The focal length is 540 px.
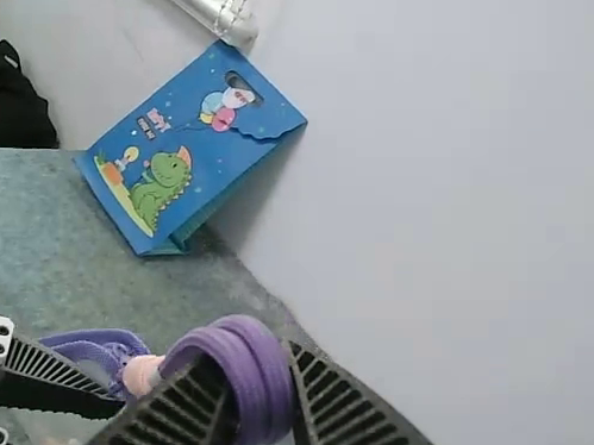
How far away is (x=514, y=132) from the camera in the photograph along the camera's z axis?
52.6cm

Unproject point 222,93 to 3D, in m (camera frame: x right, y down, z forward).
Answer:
(-0.102, -0.175, 0.740)

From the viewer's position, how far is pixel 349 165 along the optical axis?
653mm

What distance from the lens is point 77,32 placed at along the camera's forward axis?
3.425 feet

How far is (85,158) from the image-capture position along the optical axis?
76.6 centimetres

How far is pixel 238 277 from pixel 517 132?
1.295 ft

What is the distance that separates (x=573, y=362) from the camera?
501mm

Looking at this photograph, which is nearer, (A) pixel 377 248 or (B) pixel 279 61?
(A) pixel 377 248

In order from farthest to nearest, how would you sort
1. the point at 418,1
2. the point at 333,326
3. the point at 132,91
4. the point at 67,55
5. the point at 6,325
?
the point at 67,55
the point at 132,91
the point at 333,326
the point at 418,1
the point at 6,325

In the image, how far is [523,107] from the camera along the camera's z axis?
20.50 inches

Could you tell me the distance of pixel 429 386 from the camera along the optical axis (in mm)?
598

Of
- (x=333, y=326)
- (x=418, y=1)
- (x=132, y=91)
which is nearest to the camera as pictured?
(x=418, y=1)

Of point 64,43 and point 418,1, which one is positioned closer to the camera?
point 418,1

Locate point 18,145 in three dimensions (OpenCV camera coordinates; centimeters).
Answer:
(-53.3, -14.6, 105.3)

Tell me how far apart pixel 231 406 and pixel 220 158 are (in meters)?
0.609

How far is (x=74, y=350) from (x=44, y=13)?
3.478 ft

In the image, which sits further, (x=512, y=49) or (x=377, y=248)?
(x=377, y=248)

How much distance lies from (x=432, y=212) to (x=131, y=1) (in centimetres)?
65.5

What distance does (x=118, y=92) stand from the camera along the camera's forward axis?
973 millimetres

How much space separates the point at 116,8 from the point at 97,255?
523 millimetres

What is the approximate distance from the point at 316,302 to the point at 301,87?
278mm

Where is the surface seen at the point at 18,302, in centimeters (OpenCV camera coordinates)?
(-27.4, 7.9, 53.4)

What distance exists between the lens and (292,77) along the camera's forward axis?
2.308ft
